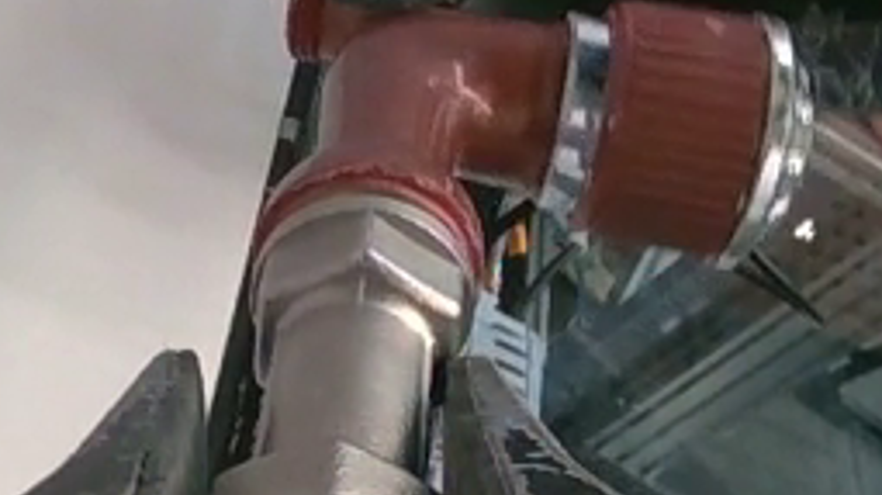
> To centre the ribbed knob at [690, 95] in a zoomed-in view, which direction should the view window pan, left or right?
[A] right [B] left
[A]
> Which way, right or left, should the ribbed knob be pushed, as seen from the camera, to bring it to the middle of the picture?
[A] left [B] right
[A]
